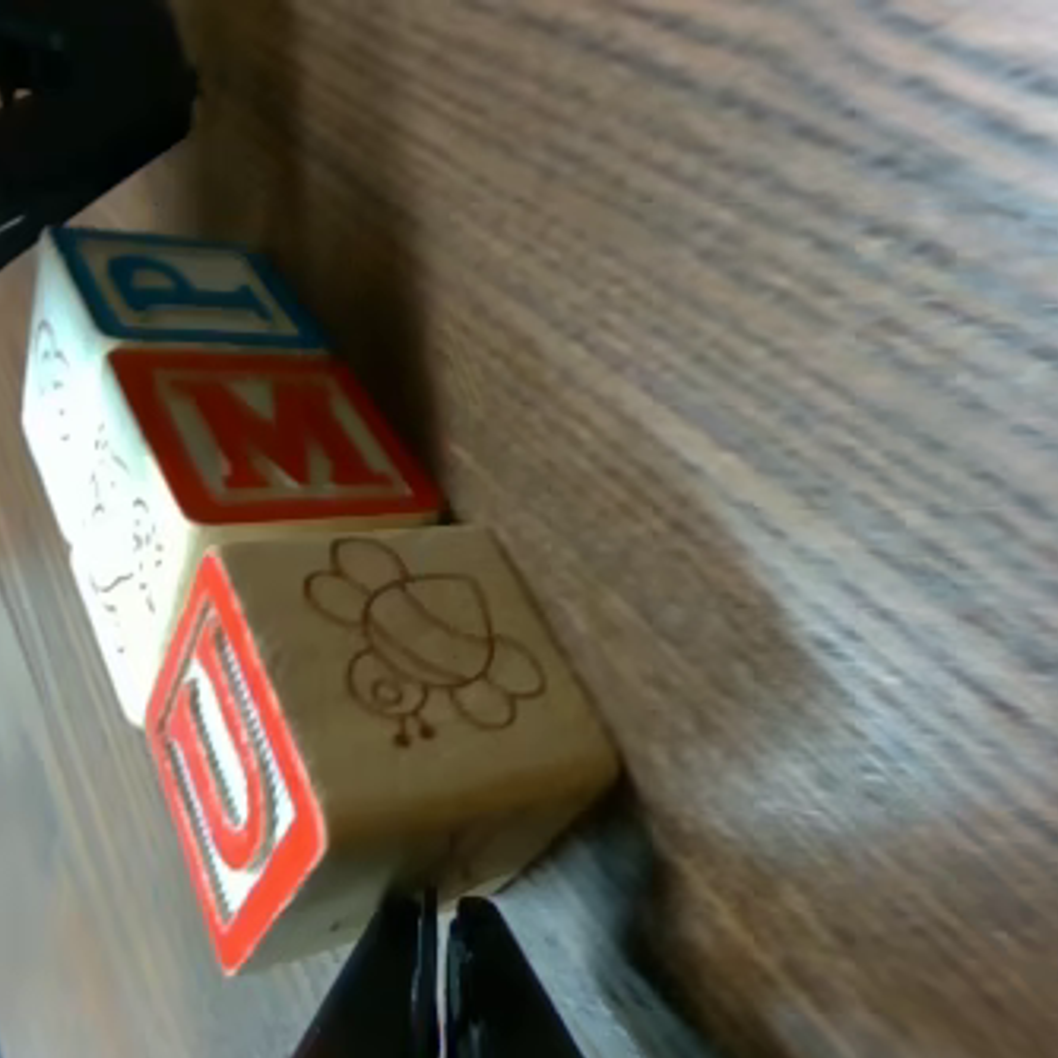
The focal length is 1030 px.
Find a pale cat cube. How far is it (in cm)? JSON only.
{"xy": [375, 733], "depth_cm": 8.4}
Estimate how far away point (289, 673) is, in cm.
8.5
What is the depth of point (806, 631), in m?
0.07
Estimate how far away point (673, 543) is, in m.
0.09
